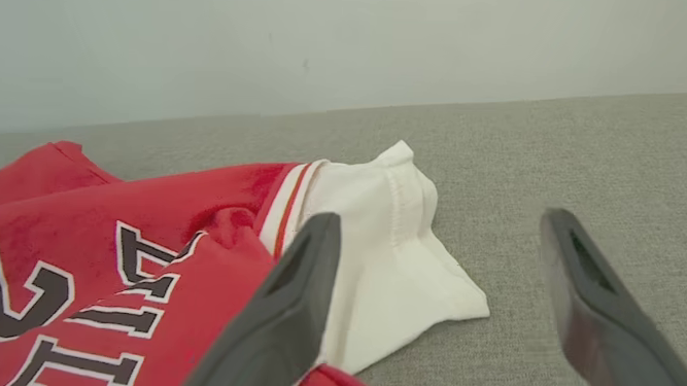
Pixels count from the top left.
### In the actual world, the spot at pixel [630, 188] is how far from the spot at pixel [380, 237]?
a) 0.10 m b) 0.16 m
b

### In the actual world, the spot at pixel [89, 60] is how far from the spot at pixel [41, 74]?
a) 0.18 m b) 0.04 m c) 0.07 m d) 0.11 m
c

### In the actual world, the spot at pixel [593, 12] is how far from the spot at pixel [131, 193]?
a) 0.92 m b) 1.71 m c) 3.16 m d) 0.50 m
d

### distance camera the spot at pixel [630, 188]
a) 0.55 m b) 0.28 m
b

